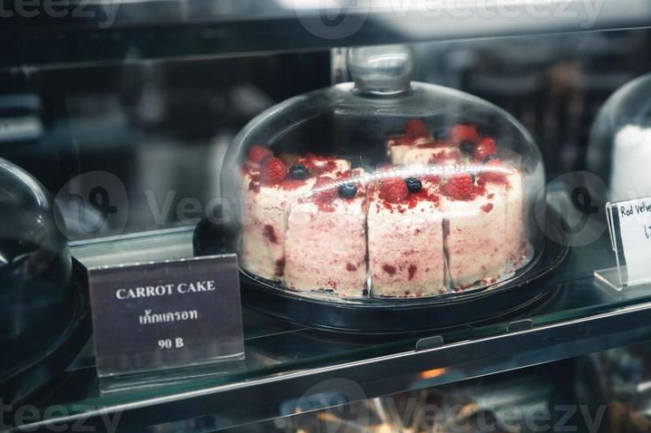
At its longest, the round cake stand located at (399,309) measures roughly two hundred seventy-seven millimetres.
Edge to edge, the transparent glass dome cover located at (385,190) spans two hundred sixty-one millimetres.
